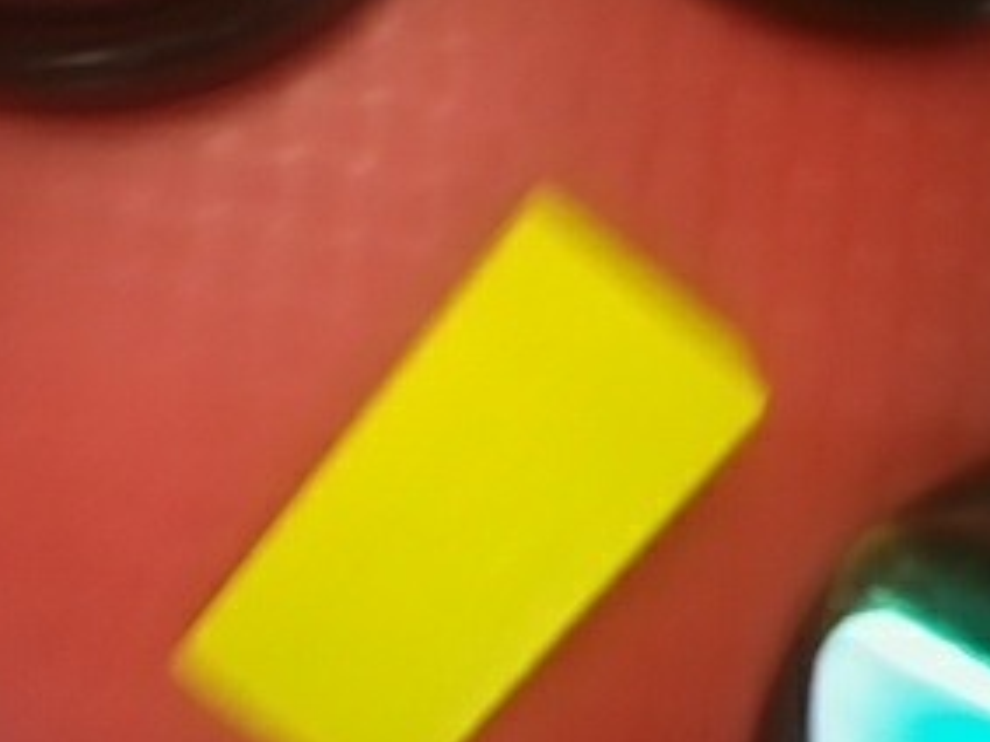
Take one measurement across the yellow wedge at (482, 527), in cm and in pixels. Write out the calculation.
Real span ≈ 3.0 cm
Endpoints: (353, 425), (586, 609)
Span in the image = √((586 - 353)² + (609 - 425)²) = 297 px
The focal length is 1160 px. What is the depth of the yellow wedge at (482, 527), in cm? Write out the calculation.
Distance from the camera = focal length · real span / span in the image = 1160 · 3.0 / 297 = 11.7 cm
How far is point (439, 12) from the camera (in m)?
0.138
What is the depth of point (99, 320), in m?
0.130
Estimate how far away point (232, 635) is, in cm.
12.0
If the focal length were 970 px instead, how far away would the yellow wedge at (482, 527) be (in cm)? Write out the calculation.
Distance from the camera = focal length · real span / span in the image = 970 · 3.0 / 297 = 9.8 cm
